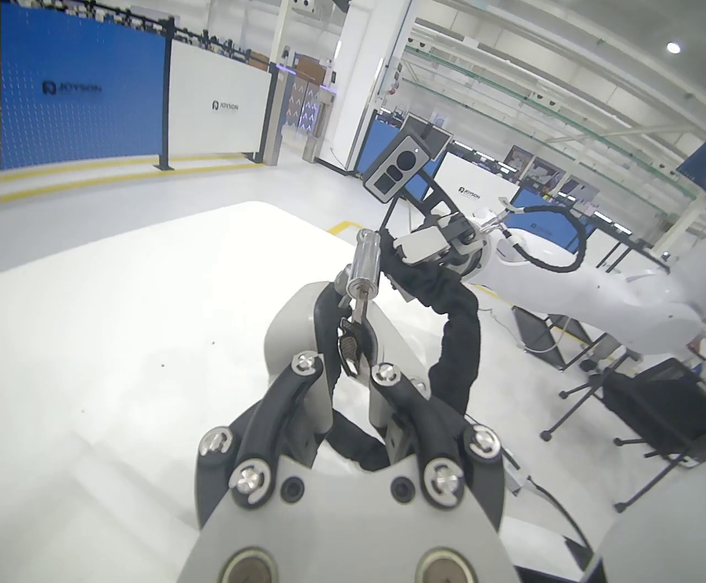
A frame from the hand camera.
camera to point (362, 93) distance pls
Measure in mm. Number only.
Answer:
3778
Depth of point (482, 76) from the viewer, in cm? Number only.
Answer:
400.8
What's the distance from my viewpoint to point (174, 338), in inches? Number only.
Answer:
11.7
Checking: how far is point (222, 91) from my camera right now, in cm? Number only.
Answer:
243.8
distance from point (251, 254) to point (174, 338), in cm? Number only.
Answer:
22.6
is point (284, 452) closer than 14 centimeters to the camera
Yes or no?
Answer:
yes
